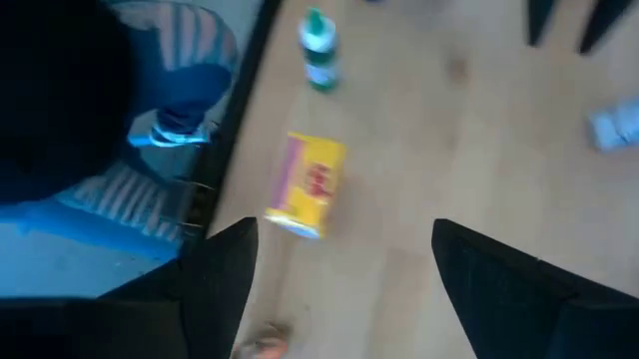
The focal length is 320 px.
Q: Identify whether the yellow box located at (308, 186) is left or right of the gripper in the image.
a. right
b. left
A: b
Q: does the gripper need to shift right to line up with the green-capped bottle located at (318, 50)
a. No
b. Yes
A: a
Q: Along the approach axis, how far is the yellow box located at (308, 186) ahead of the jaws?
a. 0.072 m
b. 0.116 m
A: b
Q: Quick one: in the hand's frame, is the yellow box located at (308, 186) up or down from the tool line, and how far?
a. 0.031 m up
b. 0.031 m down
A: b
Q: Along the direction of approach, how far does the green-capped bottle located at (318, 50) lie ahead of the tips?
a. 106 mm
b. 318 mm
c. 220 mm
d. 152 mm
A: c
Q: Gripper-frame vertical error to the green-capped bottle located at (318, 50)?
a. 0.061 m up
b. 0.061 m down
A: a
